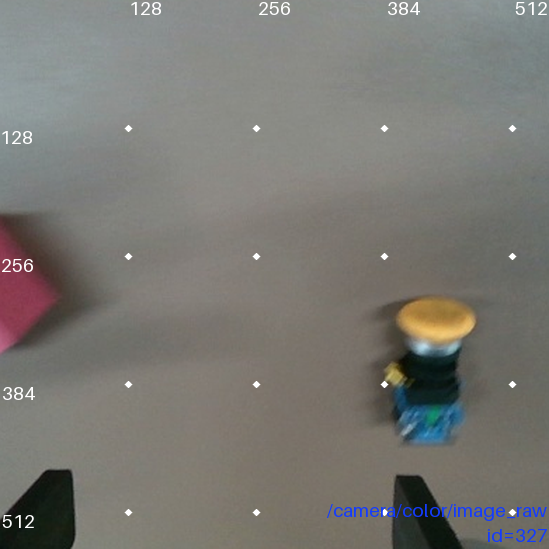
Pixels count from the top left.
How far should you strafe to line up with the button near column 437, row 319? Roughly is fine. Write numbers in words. right by ten centimetres
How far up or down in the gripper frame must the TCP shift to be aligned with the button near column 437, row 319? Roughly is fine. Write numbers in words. up by four centimetres
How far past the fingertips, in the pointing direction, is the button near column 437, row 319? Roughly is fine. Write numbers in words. thirteen centimetres
